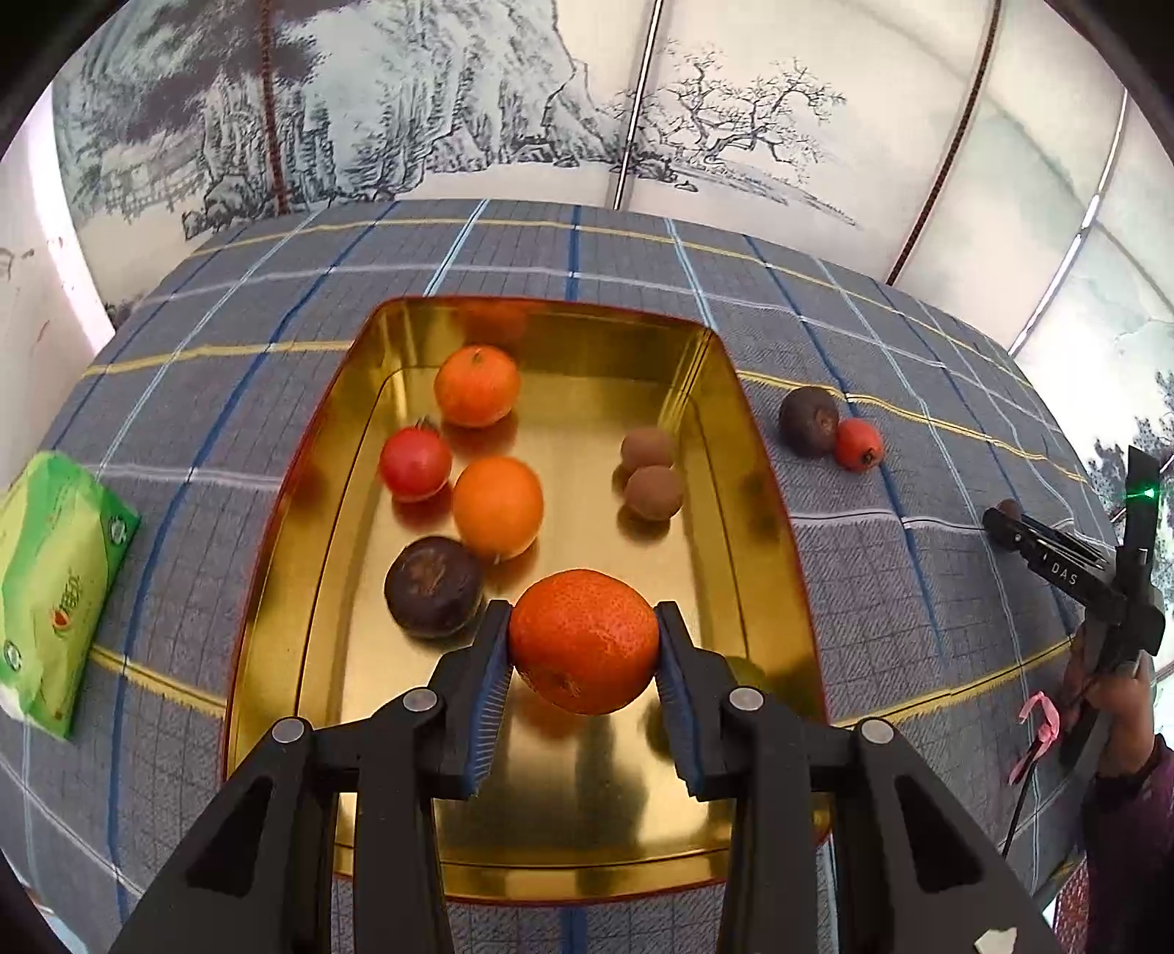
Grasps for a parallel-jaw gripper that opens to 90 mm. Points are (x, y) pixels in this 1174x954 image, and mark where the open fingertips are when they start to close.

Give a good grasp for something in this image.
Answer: [[428, 397], [531, 412]]

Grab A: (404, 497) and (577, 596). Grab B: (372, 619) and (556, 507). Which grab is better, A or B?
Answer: B

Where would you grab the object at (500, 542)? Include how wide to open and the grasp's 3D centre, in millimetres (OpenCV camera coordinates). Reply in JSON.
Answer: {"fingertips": [[415, 524], [524, 597]], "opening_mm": 54, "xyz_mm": [-46, 23, 169]}

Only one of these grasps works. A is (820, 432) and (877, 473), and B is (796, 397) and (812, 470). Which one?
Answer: B

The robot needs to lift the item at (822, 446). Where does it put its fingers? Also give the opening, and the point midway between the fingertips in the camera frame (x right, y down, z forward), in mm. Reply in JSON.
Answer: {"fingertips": [[778, 398], [876, 483]], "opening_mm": 81, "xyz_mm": [148, -36, 245]}

